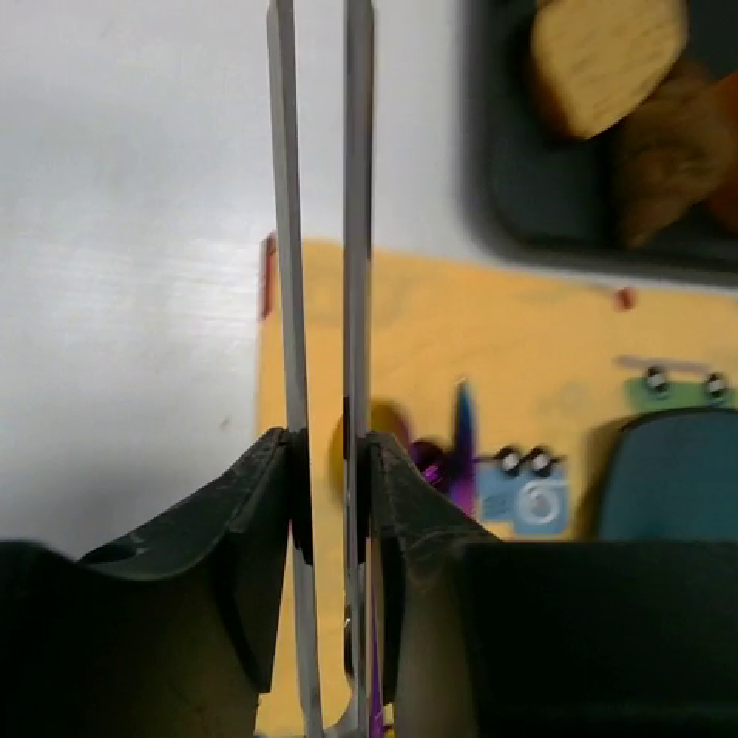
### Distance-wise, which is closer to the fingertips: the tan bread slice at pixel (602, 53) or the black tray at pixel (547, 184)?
The black tray.

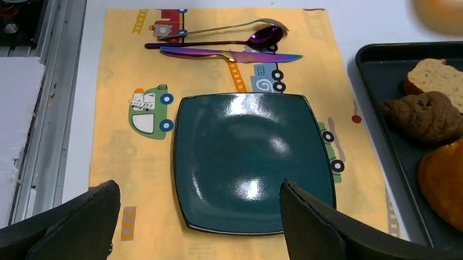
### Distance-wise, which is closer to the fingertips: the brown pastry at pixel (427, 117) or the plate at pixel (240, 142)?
The plate.

